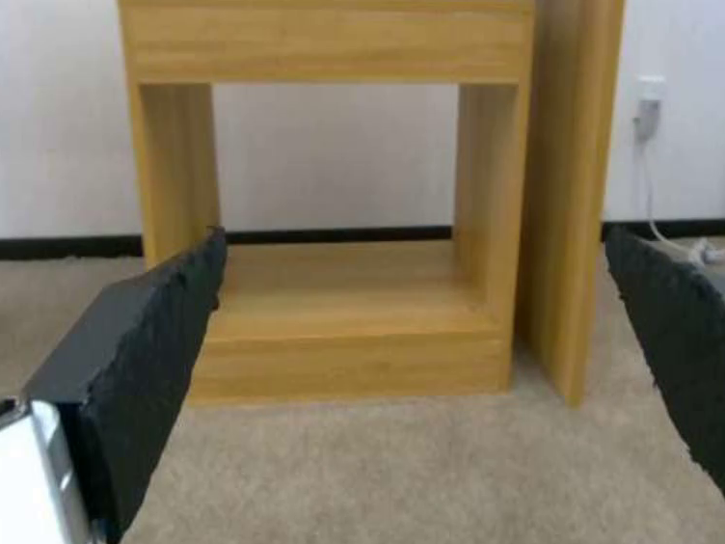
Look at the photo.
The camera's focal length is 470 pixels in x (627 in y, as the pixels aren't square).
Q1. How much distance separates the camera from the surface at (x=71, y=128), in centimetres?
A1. Roughly 123.6 centimetres

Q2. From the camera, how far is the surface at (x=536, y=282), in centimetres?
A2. Roughly 80.9 centimetres

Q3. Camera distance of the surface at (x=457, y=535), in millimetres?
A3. Roughly 551 millimetres

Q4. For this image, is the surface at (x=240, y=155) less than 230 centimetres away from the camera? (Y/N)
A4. Y

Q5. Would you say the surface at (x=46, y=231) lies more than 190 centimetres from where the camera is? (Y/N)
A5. N

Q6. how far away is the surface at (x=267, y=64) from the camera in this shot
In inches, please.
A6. Roughly 25.6 inches

